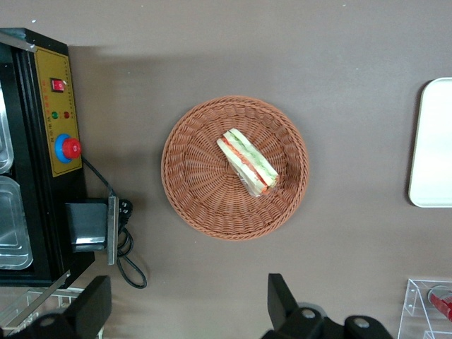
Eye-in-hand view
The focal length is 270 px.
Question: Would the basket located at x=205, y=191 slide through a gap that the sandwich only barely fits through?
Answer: no

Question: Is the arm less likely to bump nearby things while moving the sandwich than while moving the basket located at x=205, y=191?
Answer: yes

